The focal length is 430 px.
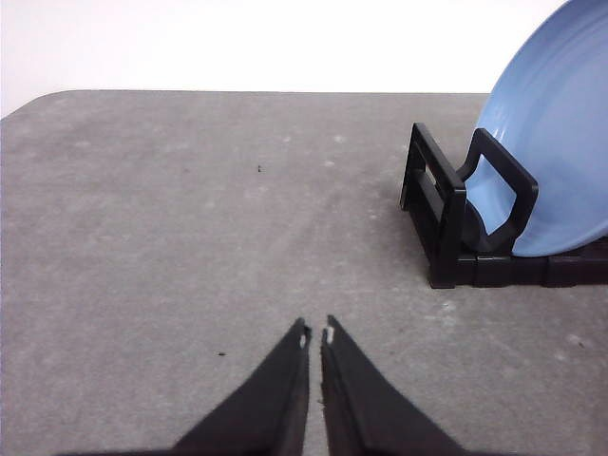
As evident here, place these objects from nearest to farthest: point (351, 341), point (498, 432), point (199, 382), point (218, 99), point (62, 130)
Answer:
point (351, 341) → point (498, 432) → point (199, 382) → point (62, 130) → point (218, 99)

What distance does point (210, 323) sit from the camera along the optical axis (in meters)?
0.28

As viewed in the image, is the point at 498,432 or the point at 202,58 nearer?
the point at 498,432

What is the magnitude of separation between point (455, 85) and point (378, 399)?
706 millimetres

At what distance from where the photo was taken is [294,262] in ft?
1.08

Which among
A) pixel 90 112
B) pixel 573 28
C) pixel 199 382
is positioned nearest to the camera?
pixel 199 382

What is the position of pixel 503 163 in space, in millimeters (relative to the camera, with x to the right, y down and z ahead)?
(137, -46, 316)

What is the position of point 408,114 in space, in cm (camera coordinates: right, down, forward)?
(13.3, -16.2, 62.0)

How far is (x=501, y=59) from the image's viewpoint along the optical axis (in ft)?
2.23

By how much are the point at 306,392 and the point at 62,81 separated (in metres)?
0.74

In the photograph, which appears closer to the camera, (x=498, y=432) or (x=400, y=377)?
(x=498, y=432)

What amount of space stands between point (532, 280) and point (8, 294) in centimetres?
36.5

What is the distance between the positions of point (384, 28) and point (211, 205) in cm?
42.4

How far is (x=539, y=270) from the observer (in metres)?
0.30

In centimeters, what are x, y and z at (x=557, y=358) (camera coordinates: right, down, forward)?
(14.3, 7.8, 25.8)

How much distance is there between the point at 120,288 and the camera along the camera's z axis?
0.992 feet

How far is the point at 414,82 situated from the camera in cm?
69.6

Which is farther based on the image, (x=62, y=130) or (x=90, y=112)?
(x=90, y=112)

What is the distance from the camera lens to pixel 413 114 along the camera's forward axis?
62.0 centimetres

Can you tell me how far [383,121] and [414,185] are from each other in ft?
0.80

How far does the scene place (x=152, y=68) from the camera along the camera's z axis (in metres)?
0.67

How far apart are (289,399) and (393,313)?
21.4cm

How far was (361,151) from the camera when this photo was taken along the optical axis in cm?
50.8
